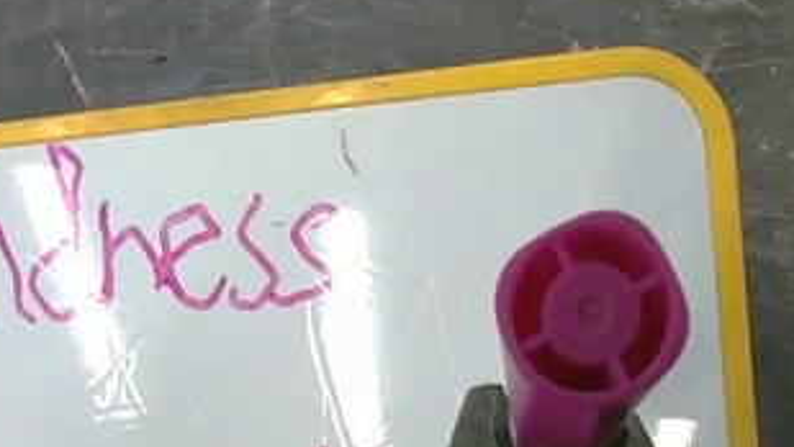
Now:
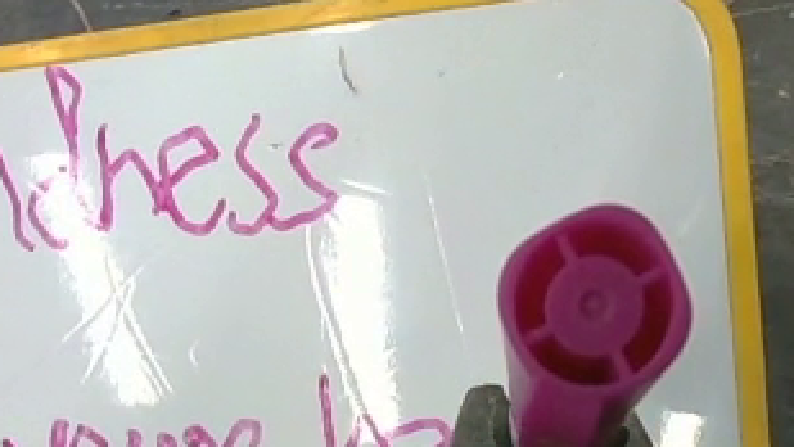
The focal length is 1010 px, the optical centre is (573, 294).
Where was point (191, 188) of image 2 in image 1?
[193, 264]
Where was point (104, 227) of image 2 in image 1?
[105, 300]
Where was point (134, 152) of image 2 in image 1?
[136, 229]
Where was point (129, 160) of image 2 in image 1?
[131, 236]
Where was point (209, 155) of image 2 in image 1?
[211, 232]
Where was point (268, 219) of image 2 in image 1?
[270, 295]
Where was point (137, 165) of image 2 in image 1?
[139, 241]
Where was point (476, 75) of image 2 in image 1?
[476, 159]
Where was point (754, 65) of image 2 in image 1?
[735, 119]
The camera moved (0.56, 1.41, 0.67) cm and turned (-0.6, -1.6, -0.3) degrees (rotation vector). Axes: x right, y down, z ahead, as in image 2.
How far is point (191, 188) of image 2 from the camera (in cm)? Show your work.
Match in image 1: (193, 264)
Lens distortion: small
With the camera's turn undone = (193, 264) rotated by (0.6, 1.6, 0.3) degrees = (225, 252)
Parallax in y = 252 - 188 = 64 px
Pixels from centre = 252 - 294 = -42 px
Depth = (focal length × move down - pixels from centre × move ahead) / parallax = (1010 × 1.41 - (-42) × 0.67) / 64 = (1424.1 - (-28.14)) / 64 = 1452.24 / 64 = 22.7 cm
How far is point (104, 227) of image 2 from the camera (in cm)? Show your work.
Match in image 1: (105, 300)
Lens distortion: small
With the camera's turn undone = (105, 300) rotated by (0.6, 1.6, 0.3) degrees = (139, 287)
Parallax in y = 287 - 227 = 60 px
Pixels from centre = 287 - 294 = -7 px
Depth = (focal length × move down - pixels from centre × move ahead) / parallax = (1010 × 1.41 - (-7) × 0.67) / 60 = (1424.1 - (-4.69)) / 60 = 1428.79 / 60 = 23.8 cm
